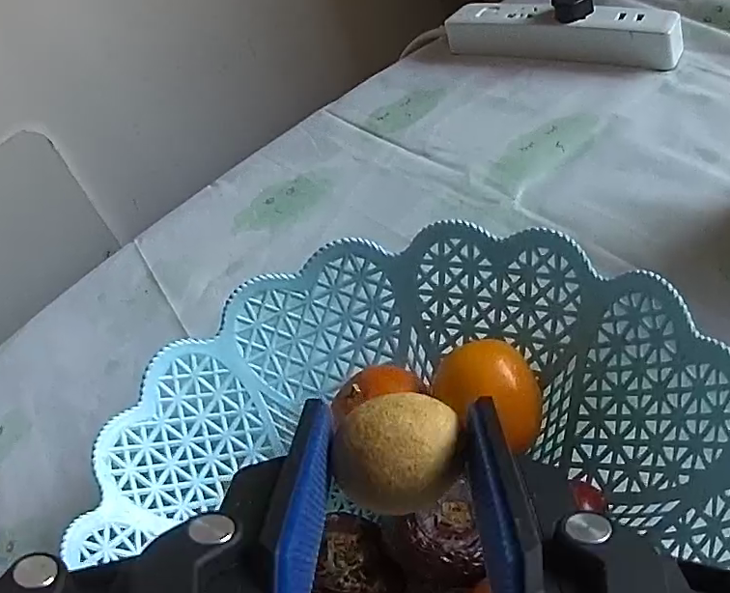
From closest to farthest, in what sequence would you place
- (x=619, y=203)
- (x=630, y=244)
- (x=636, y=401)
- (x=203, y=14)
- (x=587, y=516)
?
(x=587, y=516) → (x=636, y=401) → (x=630, y=244) → (x=619, y=203) → (x=203, y=14)

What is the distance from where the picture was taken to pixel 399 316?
0.759ft

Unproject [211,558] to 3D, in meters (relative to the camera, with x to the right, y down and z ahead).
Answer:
(-0.021, 0.036, 0.074)

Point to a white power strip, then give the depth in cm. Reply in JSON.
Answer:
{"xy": [565, 34], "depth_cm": 37.8}

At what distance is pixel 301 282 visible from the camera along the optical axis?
9.15 inches

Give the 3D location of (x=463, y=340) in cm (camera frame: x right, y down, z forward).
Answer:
(3.7, 1.7, 22.3)

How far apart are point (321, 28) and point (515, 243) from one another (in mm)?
608

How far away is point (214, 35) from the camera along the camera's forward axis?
64.3cm

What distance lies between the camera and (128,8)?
573mm

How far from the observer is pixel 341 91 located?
0.763 metres

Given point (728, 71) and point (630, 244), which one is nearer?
point (630, 244)

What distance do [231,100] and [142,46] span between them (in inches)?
5.30

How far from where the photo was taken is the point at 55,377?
32.8cm

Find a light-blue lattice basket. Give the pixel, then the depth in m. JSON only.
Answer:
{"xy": [657, 362], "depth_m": 0.167}

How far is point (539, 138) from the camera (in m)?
0.331

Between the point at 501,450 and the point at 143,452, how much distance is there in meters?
0.155

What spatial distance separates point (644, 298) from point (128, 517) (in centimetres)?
19.1

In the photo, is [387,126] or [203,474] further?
[387,126]

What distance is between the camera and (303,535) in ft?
0.282
